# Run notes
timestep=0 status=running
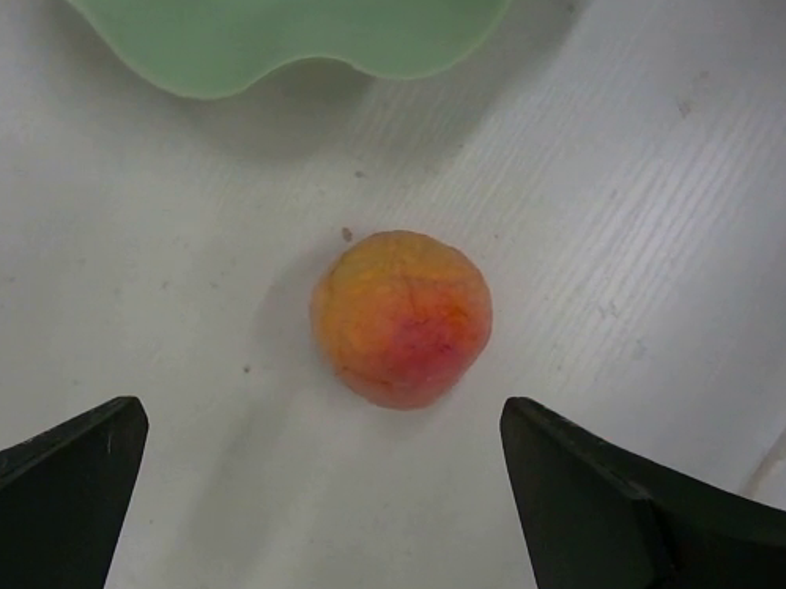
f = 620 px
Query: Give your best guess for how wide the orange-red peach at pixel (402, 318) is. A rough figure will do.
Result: 57 millimeters.
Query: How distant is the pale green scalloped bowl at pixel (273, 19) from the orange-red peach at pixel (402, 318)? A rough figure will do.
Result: 108 millimeters.
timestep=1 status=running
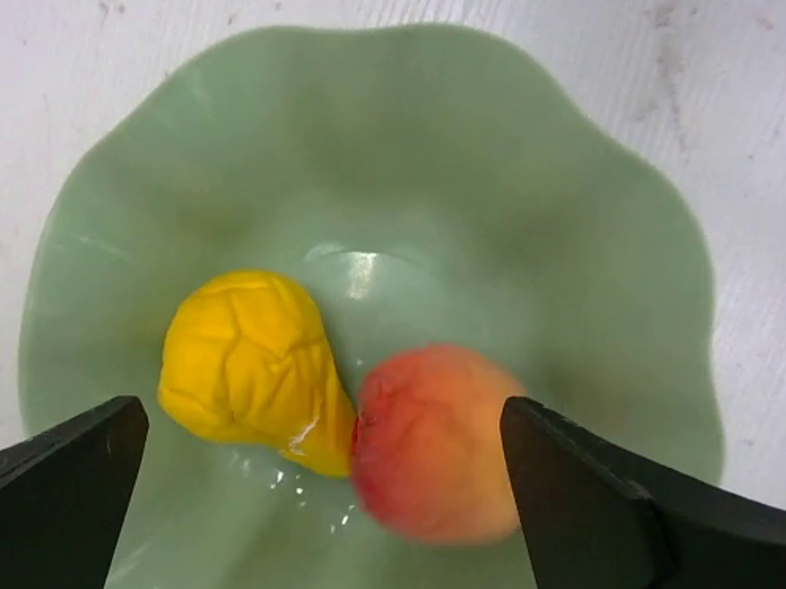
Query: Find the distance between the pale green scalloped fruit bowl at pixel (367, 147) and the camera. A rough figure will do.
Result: 213 millimeters.
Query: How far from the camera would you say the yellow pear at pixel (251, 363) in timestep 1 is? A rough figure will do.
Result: 199 millimeters.
